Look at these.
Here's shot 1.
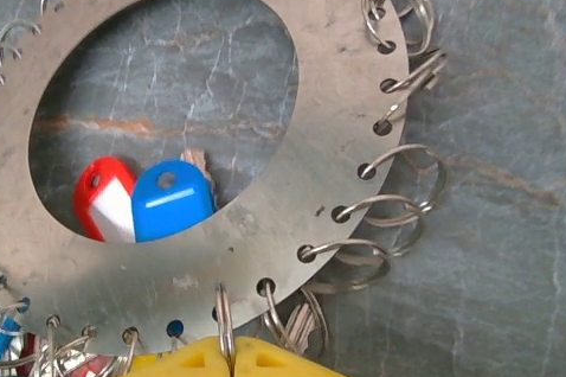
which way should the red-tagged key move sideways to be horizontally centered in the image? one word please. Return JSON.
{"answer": "right"}

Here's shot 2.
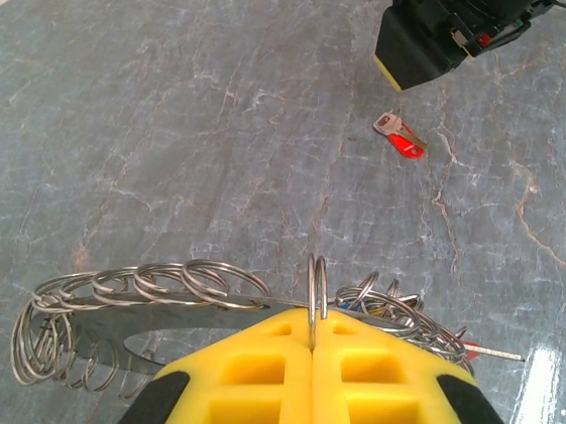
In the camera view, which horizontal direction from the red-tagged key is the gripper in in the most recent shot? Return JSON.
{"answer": "left"}

